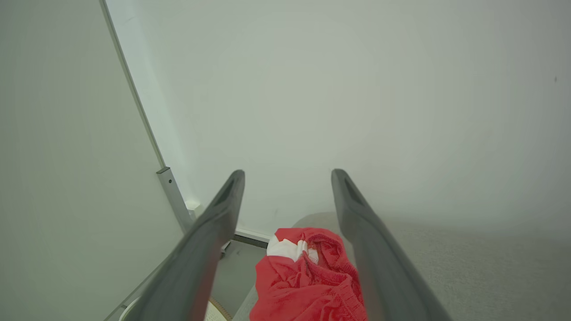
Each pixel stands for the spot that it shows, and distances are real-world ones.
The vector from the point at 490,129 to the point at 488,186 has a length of 12.1 centimeters.
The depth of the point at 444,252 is 33.9 centimeters.
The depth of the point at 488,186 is 43.7 centimeters.
